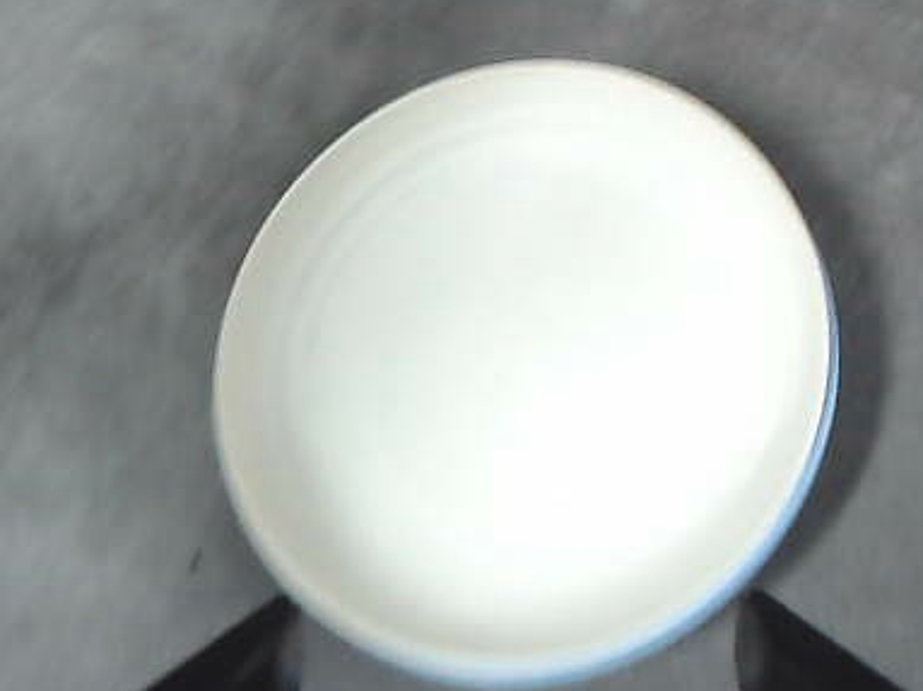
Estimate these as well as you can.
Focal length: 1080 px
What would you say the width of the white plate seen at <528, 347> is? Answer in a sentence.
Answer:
I'd estimate 20.2 cm.
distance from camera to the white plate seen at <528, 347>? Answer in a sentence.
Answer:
I'd say 36.8 cm.
